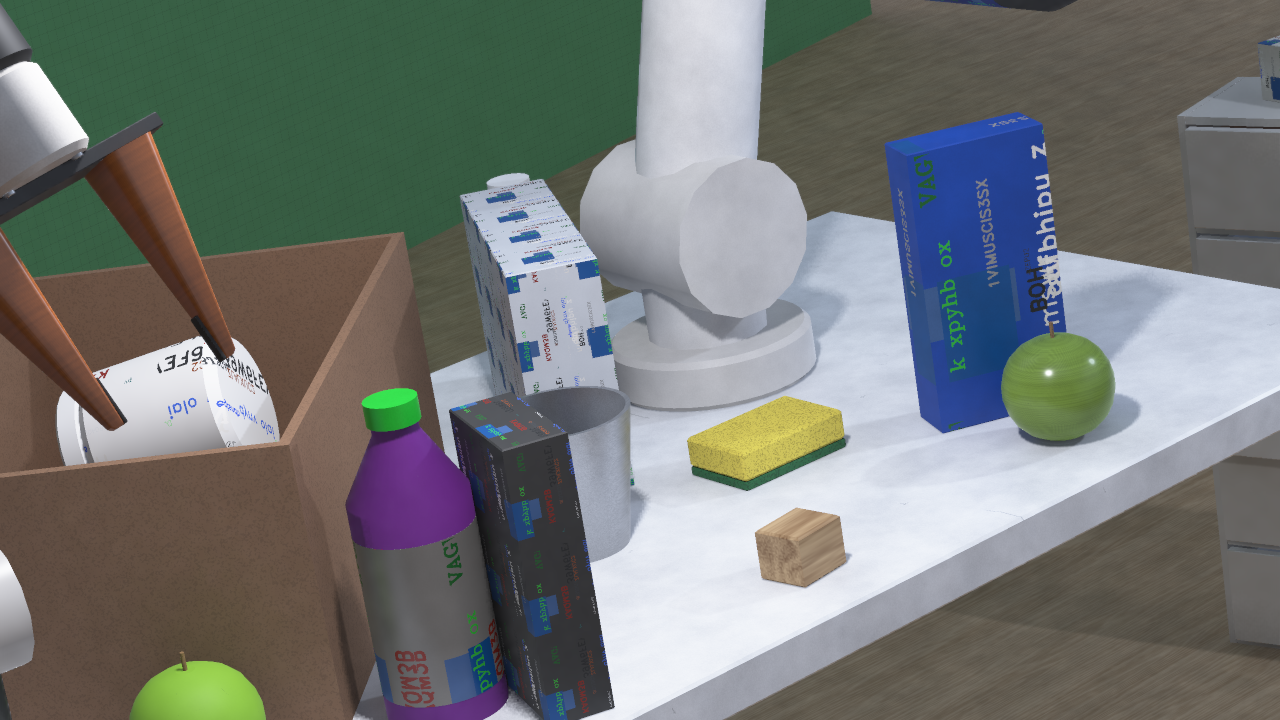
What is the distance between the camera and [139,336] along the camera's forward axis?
202.8 cm

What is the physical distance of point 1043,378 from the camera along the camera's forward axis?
6.248 feet

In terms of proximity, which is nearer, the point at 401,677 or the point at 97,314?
the point at 401,677

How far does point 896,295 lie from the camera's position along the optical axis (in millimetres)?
2260

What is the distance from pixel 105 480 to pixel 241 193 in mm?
3825

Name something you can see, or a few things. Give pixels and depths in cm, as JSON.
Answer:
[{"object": "block", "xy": [800, 547], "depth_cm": 177.3}, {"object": "box", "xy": [537, 292], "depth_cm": 192.8}]

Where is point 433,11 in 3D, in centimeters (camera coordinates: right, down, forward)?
(-38.9, -65.6, 581.9)

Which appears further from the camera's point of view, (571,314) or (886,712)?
(886,712)

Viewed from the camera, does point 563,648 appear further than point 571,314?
No

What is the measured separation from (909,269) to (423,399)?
32.3 cm

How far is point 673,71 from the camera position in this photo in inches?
81.21

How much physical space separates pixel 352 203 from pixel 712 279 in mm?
3666

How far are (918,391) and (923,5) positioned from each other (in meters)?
5.13

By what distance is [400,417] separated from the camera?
5.375 ft

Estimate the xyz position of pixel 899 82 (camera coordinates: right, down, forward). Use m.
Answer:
(0.539, -0.577, 6.424)

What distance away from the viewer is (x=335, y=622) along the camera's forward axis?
66.71 inches

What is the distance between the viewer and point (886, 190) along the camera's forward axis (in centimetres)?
569.3

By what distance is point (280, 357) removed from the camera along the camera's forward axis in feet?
6.64
